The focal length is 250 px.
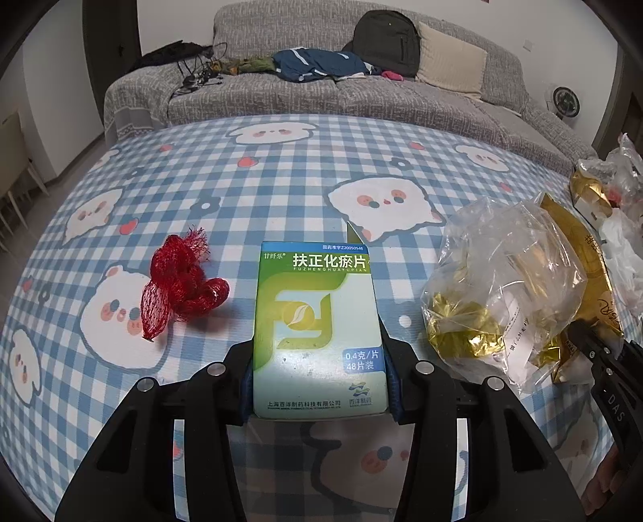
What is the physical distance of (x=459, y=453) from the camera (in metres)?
0.095

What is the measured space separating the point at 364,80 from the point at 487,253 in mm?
935

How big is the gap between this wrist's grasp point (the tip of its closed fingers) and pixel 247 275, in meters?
0.064

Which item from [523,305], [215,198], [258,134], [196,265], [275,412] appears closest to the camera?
[275,412]

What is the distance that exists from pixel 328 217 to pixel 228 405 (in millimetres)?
162

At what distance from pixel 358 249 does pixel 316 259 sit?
0.79 inches

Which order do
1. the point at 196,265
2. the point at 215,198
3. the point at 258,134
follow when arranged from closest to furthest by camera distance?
1. the point at 196,265
2. the point at 215,198
3. the point at 258,134

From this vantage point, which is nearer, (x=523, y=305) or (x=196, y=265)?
(x=523, y=305)

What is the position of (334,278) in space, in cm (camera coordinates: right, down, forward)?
(0.6, 0.6, 10.1)

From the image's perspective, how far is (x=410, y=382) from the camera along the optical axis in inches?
2.78

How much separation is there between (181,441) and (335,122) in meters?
0.398

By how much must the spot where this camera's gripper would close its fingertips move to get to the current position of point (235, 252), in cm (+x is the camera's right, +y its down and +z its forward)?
(-6.1, -4.3, 4.3)

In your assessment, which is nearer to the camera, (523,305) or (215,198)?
(523,305)

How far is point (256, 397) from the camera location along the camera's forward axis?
7.4 centimetres

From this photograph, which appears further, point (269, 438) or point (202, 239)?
point (202, 239)

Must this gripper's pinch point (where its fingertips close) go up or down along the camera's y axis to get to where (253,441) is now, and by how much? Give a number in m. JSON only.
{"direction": "down", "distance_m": 0.058}

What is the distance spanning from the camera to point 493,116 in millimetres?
746

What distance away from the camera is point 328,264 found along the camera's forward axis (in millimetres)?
104

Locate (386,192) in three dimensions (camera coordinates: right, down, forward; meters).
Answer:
(0.064, -0.067, 0.224)

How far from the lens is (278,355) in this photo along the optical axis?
3.22 inches

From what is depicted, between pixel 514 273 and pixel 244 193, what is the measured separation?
0.706 ft

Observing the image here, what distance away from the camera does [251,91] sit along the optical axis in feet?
2.064

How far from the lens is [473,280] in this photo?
11.1 centimetres

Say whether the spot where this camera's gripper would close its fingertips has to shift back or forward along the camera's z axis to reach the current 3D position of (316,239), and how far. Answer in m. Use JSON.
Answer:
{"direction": "forward", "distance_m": 0.053}

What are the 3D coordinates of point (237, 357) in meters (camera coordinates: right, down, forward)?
(-0.029, 0.034, 0.081)

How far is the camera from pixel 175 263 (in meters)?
0.134

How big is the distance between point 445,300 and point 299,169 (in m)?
0.189
